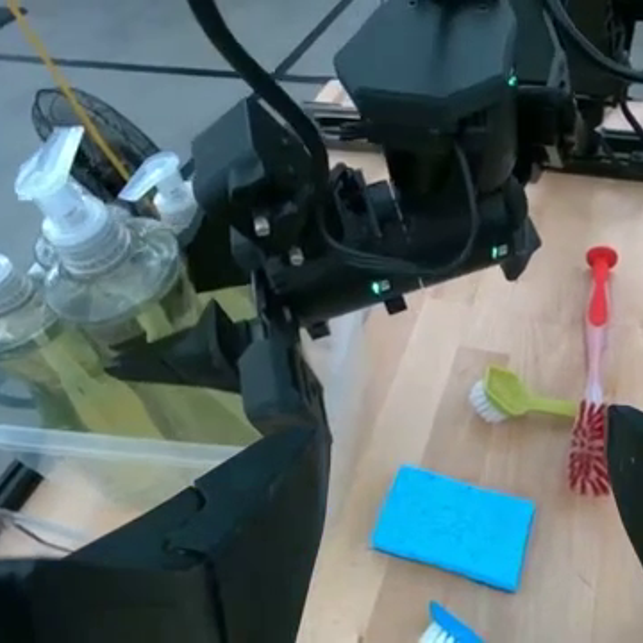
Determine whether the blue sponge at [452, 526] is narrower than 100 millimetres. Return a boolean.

true

